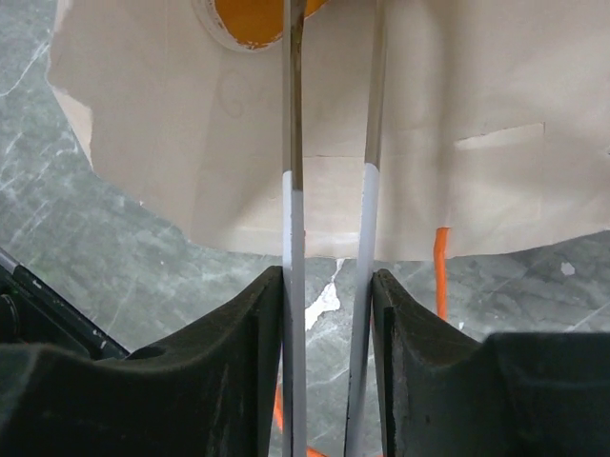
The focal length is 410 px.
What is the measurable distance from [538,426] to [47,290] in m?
0.424

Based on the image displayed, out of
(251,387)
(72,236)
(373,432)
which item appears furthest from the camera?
(72,236)

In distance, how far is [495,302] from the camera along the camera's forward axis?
235mm

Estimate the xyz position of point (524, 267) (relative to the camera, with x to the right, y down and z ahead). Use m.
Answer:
(0.127, 0.022, 0.228)

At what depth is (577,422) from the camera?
1.12 inches

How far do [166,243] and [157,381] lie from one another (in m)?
0.289

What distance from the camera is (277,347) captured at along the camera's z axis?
13.4cm

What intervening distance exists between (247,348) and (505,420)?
68 mm

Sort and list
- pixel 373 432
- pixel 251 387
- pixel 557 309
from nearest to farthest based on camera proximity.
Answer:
pixel 251 387, pixel 557 309, pixel 373 432

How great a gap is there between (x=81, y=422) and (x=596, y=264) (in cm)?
25.0

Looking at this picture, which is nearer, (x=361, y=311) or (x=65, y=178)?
(x=361, y=311)

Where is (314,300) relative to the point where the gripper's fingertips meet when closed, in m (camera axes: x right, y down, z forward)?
(-0.003, 0.030, 0.131)

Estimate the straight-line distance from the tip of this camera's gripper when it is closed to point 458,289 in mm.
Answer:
127

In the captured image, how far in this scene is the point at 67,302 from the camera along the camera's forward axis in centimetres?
37.3

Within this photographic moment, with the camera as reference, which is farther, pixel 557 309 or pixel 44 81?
pixel 44 81

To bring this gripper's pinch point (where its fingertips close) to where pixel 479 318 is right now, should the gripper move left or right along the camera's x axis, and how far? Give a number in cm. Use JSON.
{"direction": "right", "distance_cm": 9.5}

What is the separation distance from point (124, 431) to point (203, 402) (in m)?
0.017

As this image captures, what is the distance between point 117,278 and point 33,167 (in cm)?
13.0

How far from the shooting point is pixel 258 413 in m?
0.106

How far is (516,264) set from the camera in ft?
0.752

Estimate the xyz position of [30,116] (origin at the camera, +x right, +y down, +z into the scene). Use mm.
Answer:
(-237, -97, 380)

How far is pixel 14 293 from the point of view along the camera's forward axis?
1.244 ft

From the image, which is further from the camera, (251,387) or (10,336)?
(10,336)

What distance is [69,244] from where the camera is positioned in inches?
14.45

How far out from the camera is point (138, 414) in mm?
53

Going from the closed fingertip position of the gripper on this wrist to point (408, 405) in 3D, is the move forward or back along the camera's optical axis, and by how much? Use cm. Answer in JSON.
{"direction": "back", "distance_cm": 8.3}

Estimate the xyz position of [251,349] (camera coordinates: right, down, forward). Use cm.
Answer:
(-1.2, 2.8, 9.8)
